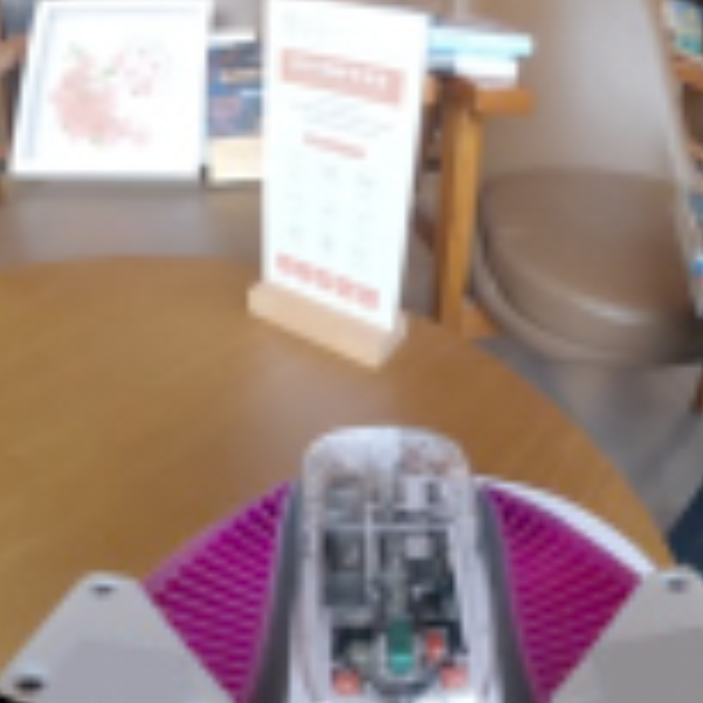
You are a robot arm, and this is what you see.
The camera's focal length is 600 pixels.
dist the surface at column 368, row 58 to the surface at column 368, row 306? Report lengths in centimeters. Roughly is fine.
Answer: 16 centimeters
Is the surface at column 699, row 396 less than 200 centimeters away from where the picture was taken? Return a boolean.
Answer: true
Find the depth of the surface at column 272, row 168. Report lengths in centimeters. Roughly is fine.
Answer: 37 centimeters
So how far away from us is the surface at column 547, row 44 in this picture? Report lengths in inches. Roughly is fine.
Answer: 36 inches
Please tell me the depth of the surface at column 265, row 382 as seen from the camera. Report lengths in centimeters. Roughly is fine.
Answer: 38 centimeters
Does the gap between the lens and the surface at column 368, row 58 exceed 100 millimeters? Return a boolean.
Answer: true
